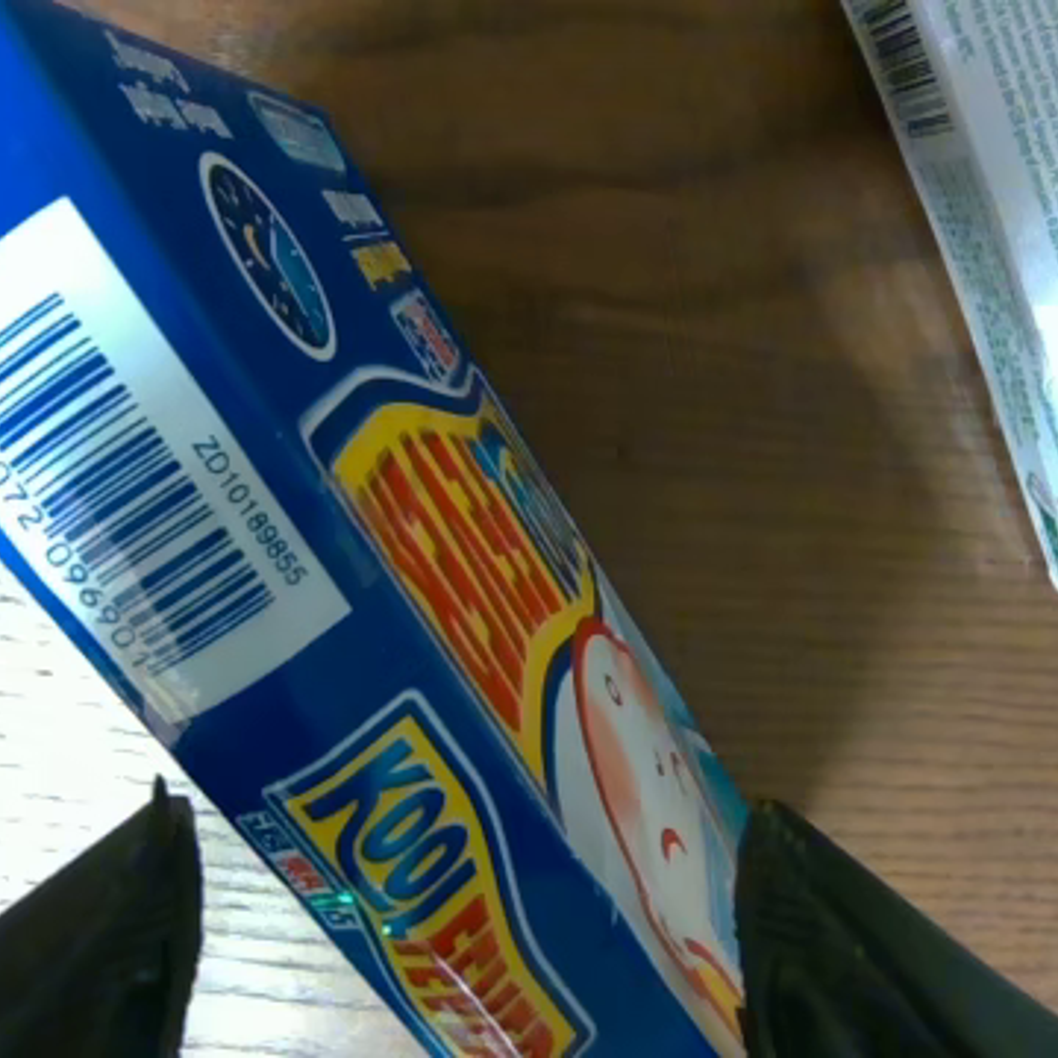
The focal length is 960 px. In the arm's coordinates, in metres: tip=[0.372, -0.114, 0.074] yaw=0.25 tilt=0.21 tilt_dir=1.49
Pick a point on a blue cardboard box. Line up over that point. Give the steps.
Blue cardboard box: at (60, 230)
Spot straight below the gripper: (465, 874)
Error right in the picture: about -0.028 m
Error up in the picture: about 0.060 m
Picture right, in the arm's axes = (cos(yaw), sin(yaw)) = (cos(0.25), sin(0.25)) = (0.969, 0.247)
Picture up, in the arm's axes = (-sin(yaw), cos(yaw)) = (-0.247, 0.969)
Move = error right * picture right + error up * picture up = -0.028 * (0.969, 0.247) + 0.060 * (-0.247, 0.969) = (-0.042, 0.051) m
New position = tip + move = (0.372, -0.114) + (-0.042, 0.051) = (0.330, -0.063) m
Distance to move = sqrt((-0.042)^2 + 0.051^2) = 0.066 m
Lined up already (within 0.02 m)? 0.066 >= 0.02, so no
